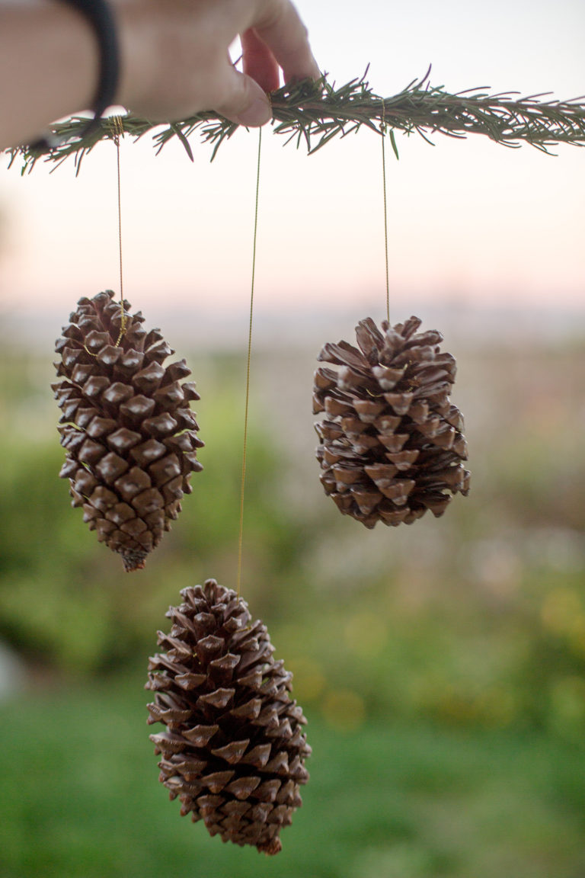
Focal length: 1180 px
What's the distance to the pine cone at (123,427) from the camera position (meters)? 0.476 m
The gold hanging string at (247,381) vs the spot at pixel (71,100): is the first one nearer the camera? no
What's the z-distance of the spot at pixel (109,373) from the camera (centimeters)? 48.5 cm
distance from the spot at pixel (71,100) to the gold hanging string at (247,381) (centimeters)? 15.7 cm
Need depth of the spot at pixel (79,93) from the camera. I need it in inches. 16.9 in
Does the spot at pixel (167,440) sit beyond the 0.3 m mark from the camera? yes
